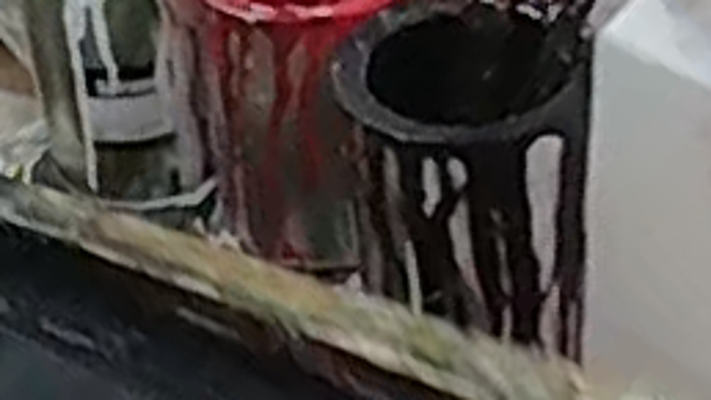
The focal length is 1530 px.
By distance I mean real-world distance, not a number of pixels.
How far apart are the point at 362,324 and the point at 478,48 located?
138mm

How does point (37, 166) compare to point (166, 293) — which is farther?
point (37, 166)

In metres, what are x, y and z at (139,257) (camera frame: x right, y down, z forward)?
(-0.095, 0.026, 0.672)

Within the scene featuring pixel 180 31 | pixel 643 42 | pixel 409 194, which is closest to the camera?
pixel 643 42

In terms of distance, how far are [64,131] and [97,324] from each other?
0.181m

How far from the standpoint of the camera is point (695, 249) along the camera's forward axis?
0.580 metres

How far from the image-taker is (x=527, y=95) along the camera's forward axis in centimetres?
63.3

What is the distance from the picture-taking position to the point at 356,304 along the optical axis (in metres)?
0.606

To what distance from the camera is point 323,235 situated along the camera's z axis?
752mm

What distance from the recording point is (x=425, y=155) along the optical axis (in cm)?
60.6

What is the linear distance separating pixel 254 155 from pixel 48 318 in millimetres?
124

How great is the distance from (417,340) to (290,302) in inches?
2.36

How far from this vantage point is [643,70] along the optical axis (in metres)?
0.552

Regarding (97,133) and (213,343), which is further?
(97,133)

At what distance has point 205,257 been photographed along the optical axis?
2.153 feet

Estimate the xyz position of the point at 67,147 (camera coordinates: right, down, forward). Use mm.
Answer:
(-159, -29, 839)

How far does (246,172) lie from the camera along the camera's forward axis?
73.7 cm

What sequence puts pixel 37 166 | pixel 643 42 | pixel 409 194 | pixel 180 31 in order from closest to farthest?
pixel 643 42
pixel 409 194
pixel 180 31
pixel 37 166

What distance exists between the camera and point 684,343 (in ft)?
1.999

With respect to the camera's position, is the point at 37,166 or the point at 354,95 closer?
the point at 354,95

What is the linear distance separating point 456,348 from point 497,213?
0.075 m

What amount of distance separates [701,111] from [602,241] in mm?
94

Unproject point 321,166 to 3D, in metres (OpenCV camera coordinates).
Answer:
(-0.016, -0.016, 0.723)
